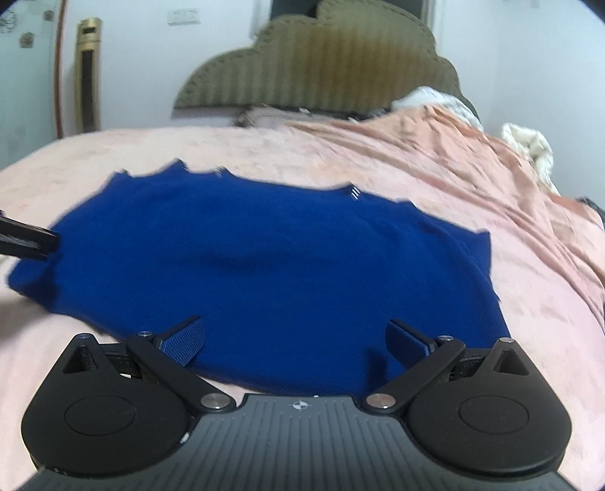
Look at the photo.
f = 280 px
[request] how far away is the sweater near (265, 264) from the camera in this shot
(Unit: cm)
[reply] about 20.9 cm
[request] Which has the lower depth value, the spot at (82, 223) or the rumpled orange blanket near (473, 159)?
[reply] the spot at (82, 223)
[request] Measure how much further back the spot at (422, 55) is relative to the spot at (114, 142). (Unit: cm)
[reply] about 79.8 cm
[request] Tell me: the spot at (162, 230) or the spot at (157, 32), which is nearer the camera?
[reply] the spot at (162, 230)
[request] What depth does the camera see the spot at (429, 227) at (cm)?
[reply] about 28.2 cm
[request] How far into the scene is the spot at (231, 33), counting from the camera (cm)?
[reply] about 109.7 cm
